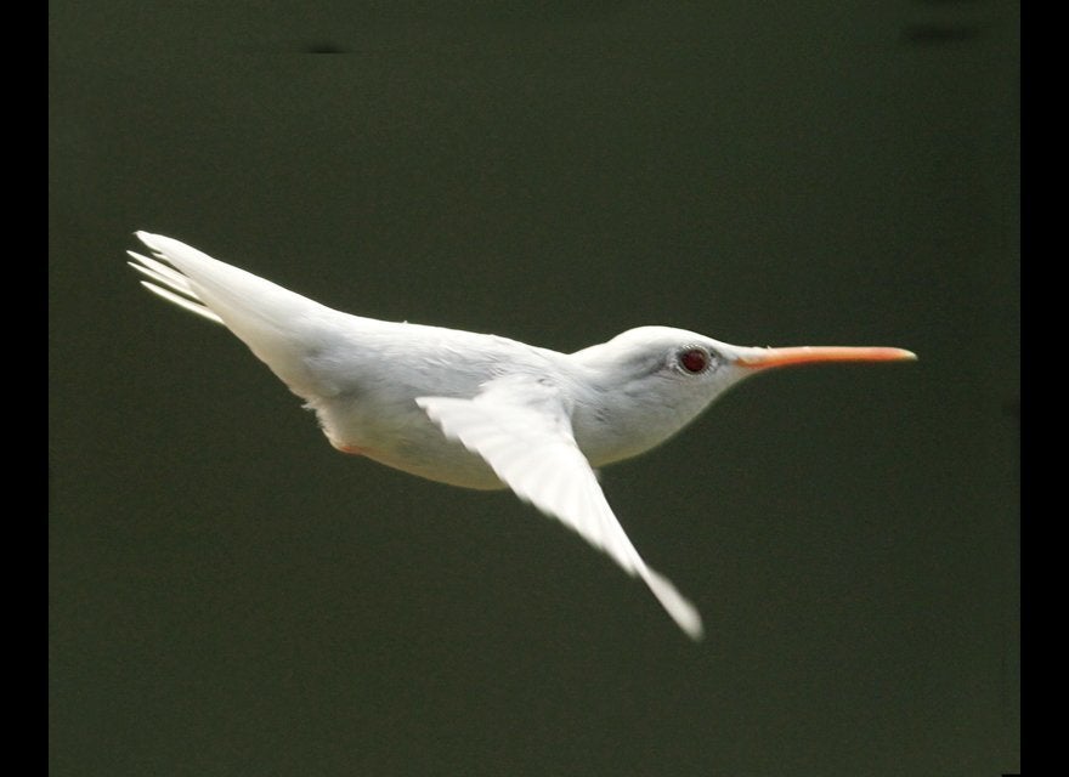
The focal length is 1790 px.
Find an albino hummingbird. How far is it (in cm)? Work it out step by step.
Pixel: (481, 396)
Edge pixels: (147, 287), (912, 353)
Size in the image = √((912 − 147)² + (353 − 287)²) = 768 px
Real size ≈ 8.7 cm
Distance from the camera = focal length × real size / size in the image = 1790 × 8.7 / 768 = 20.3 cm
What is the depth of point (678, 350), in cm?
20.8
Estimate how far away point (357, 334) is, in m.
0.204
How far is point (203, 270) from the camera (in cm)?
20.4
